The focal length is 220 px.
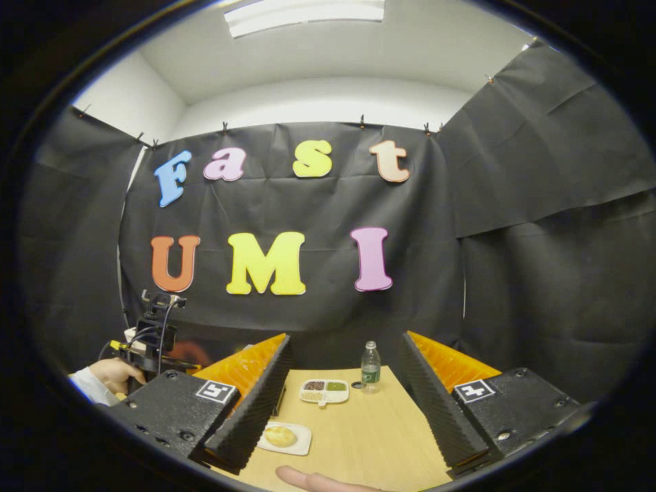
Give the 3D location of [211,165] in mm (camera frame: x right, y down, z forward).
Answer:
(-653, -509, 1014)

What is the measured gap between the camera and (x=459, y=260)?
2.882 ft

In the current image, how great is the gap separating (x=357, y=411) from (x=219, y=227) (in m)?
1.001

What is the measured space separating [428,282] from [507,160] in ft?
2.235

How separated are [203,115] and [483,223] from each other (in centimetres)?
187.7

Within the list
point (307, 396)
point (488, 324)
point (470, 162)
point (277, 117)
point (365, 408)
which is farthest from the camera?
point (277, 117)

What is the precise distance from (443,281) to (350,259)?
437 mm

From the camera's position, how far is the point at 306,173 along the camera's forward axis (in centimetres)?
101.7

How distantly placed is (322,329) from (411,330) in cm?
39.4

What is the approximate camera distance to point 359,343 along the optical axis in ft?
2.736

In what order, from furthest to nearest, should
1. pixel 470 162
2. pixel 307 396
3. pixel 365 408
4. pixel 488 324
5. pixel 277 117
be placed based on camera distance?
pixel 277 117 → pixel 470 162 → pixel 488 324 → pixel 307 396 → pixel 365 408

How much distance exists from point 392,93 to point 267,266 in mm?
1578

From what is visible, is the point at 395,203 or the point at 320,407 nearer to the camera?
the point at 320,407

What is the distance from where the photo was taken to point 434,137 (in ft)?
3.531

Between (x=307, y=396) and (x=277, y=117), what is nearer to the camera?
(x=307, y=396)

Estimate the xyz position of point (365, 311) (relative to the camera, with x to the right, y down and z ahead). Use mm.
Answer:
(157, 311, 871)

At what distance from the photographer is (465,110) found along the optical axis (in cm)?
72.4

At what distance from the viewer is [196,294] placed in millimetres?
847

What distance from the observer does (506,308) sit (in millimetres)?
555

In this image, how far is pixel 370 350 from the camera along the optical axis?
1.903ft

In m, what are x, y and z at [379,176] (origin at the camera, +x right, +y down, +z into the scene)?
(0.250, -0.390, 1.009)

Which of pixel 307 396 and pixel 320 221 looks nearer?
pixel 307 396

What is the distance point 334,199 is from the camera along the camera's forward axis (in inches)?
39.21
